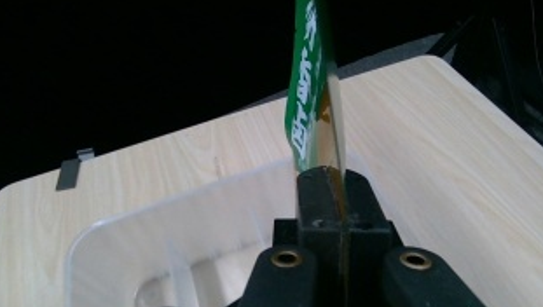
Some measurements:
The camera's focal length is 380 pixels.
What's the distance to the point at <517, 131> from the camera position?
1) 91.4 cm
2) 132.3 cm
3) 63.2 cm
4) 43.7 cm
4
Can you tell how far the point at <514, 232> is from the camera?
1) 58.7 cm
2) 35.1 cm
2
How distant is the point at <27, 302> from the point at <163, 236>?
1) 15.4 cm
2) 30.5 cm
1
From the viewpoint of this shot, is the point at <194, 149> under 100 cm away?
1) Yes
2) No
1
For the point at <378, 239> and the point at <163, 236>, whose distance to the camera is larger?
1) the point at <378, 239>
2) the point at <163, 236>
2
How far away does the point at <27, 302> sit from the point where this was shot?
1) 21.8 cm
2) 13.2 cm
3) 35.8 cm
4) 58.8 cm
3
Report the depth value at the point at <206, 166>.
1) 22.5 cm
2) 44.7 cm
2
